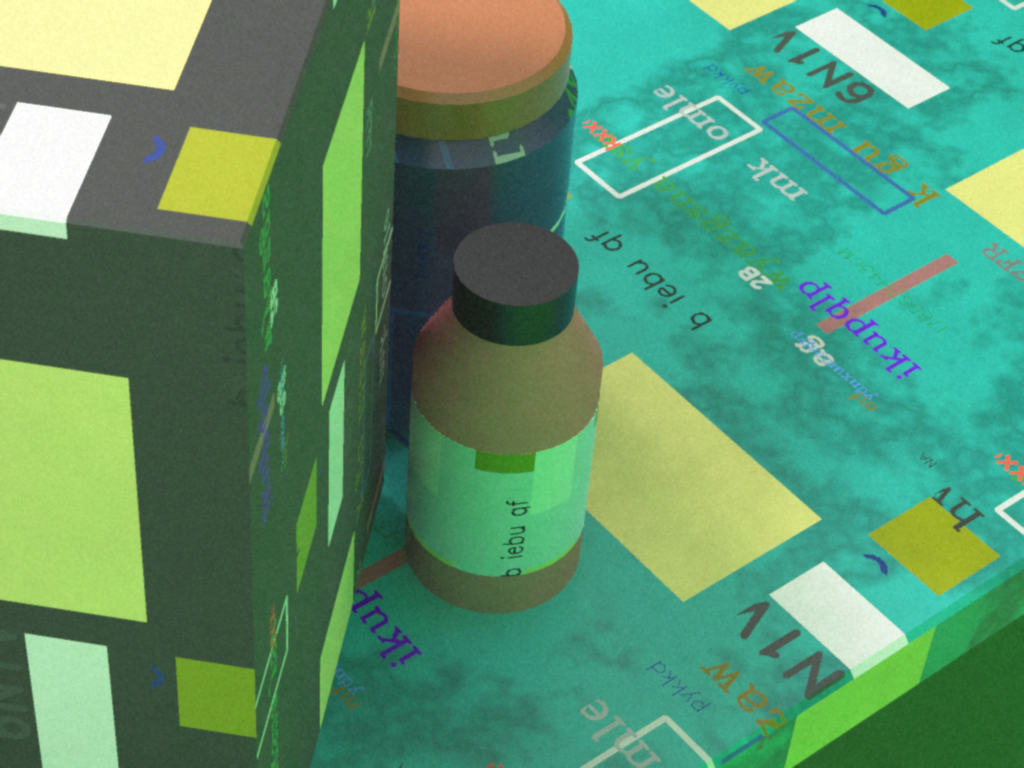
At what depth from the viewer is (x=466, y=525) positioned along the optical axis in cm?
58.1

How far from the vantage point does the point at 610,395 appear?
664 mm

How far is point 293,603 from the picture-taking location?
19.39 inches

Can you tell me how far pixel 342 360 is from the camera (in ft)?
1.683

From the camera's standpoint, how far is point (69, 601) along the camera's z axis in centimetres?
44.6

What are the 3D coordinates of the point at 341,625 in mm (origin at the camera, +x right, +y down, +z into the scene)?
(-43, 61, 583)

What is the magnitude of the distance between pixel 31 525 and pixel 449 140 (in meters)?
0.181

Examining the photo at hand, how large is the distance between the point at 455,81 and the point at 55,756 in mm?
192

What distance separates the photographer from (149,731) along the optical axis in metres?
0.472

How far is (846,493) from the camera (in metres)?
0.642

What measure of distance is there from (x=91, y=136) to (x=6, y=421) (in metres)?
0.056

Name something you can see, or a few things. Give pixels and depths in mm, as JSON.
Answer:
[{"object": "bottle", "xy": [502, 425], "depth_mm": 554}]

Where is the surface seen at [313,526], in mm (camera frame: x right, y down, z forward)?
(-44, 31, 506)

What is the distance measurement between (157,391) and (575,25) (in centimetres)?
41.9

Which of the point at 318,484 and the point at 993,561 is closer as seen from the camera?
the point at 318,484

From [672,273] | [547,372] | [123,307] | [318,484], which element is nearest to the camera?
[123,307]

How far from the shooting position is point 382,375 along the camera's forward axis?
0.592m

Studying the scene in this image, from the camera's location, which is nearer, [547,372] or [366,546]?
[547,372]
